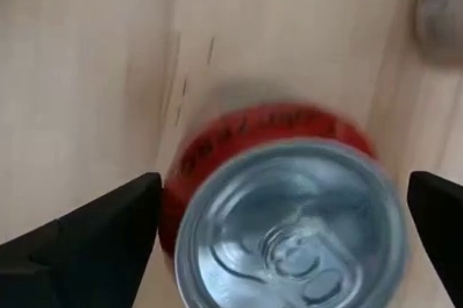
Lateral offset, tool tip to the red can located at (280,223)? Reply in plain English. Roughly 0.004 meters left.
